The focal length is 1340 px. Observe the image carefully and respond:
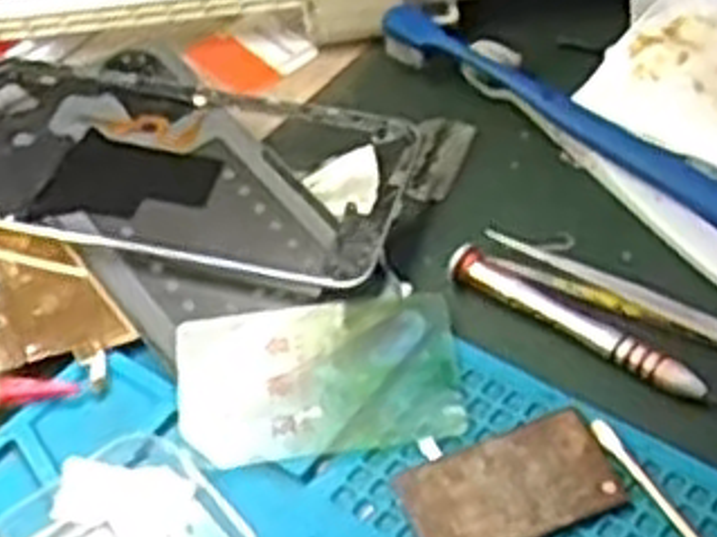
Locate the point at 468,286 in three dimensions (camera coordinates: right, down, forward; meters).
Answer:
(0.036, 0.006, 0.443)

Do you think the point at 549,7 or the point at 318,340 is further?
the point at 549,7

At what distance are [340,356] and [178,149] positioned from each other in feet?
0.36

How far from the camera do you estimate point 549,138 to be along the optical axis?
48.9 centimetres

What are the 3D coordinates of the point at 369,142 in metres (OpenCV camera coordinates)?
(0.004, -0.046, 0.490)

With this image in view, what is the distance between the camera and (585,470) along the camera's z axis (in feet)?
1.28

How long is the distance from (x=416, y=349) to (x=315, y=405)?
0.121 feet

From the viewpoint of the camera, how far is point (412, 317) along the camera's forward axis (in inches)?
17.00

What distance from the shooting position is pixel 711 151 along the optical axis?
1.525ft

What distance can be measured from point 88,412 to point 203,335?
0.137 feet

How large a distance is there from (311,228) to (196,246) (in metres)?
0.04

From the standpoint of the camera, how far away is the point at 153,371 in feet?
1.42

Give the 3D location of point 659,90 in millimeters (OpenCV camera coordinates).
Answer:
(113, -67, 495)

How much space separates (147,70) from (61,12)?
0.159ft

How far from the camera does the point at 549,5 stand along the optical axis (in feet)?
1.73

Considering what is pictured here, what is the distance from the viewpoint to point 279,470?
0.40m

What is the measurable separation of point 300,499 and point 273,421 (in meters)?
0.03

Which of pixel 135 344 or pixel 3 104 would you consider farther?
pixel 3 104

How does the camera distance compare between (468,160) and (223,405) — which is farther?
(468,160)

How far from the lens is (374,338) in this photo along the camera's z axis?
427 mm

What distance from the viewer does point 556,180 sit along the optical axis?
19.08 inches
